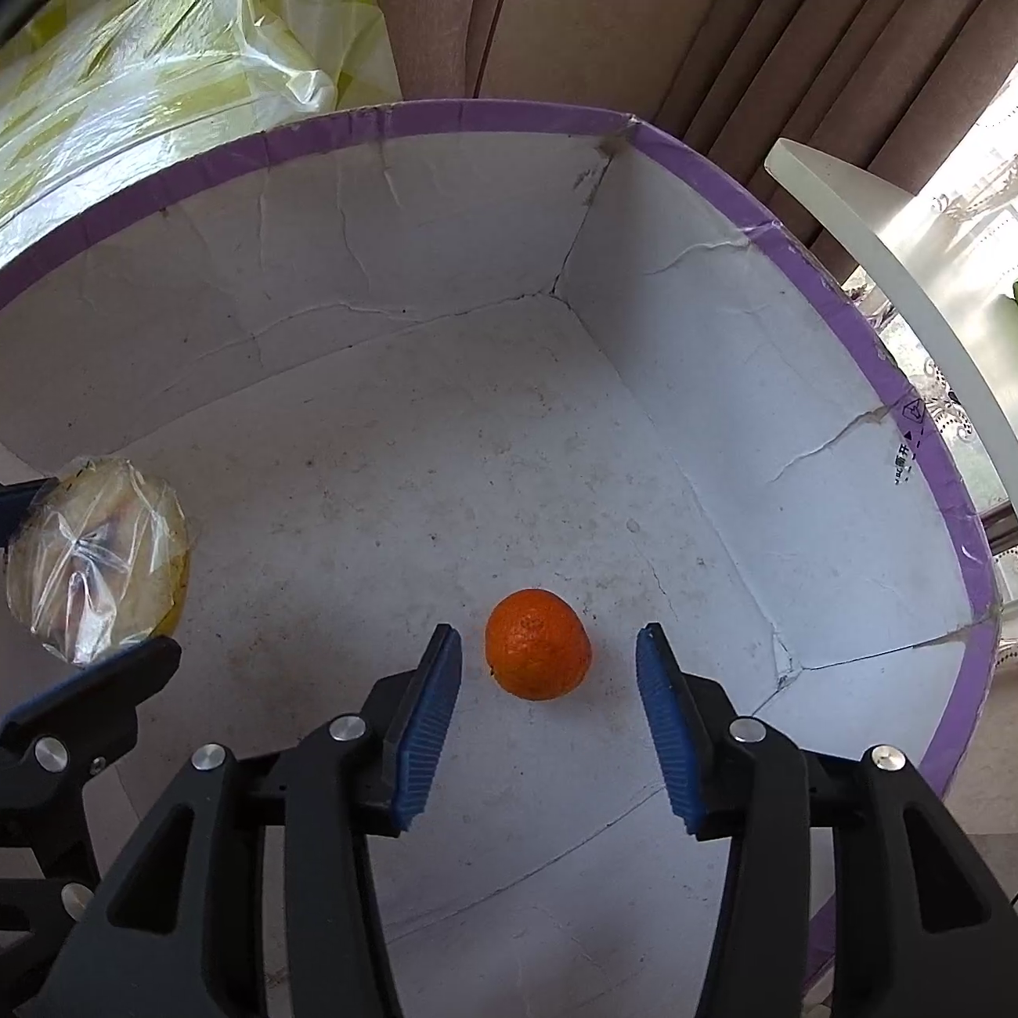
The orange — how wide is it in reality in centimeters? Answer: 3.2 cm
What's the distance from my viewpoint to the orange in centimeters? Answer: 14.2 cm
